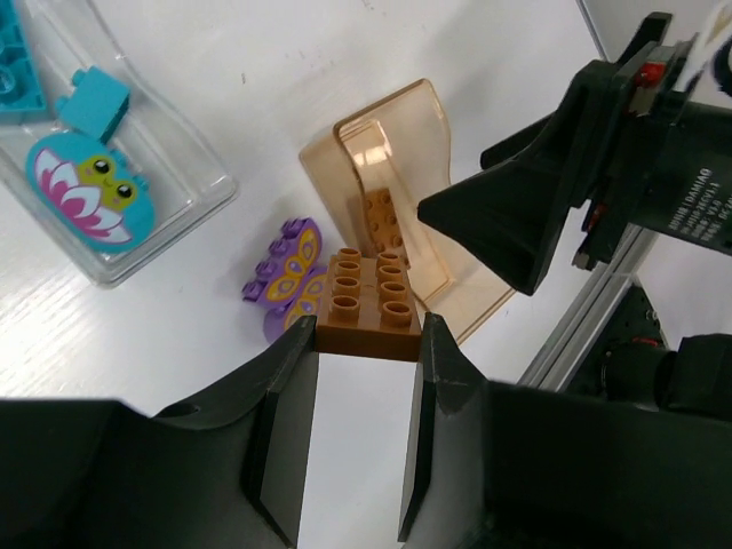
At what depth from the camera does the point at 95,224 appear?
0.715 feet

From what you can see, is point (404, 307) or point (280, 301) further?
point (280, 301)

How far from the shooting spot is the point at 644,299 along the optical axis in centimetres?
50.2

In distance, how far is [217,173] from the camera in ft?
0.917

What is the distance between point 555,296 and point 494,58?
231mm

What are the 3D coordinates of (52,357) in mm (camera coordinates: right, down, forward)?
(-169, 42, 238)

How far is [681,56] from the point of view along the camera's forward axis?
0.541 ft

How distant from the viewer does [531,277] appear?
0.210m

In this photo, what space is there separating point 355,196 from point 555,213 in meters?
0.168

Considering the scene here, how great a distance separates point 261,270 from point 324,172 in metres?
0.086

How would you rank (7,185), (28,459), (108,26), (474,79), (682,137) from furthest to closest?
(474,79)
(108,26)
(7,185)
(682,137)
(28,459)

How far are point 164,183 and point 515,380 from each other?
1.110 ft

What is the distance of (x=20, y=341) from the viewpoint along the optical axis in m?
0.231

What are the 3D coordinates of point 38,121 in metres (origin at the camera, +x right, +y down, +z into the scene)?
(-0.168, -0.080, 0.227)

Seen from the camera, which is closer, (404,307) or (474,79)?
(404,307)

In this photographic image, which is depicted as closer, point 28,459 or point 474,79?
point 28,459

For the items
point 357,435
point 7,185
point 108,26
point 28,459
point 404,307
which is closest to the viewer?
point 28,459

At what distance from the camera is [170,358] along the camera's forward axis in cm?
26.8

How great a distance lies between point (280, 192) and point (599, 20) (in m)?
0.416

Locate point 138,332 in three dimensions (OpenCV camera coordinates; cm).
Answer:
(-13.2, 3.1, 25.9)

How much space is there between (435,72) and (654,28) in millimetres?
177

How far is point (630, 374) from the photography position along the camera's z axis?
43.5 centimetres

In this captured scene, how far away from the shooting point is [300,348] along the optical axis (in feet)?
0.359
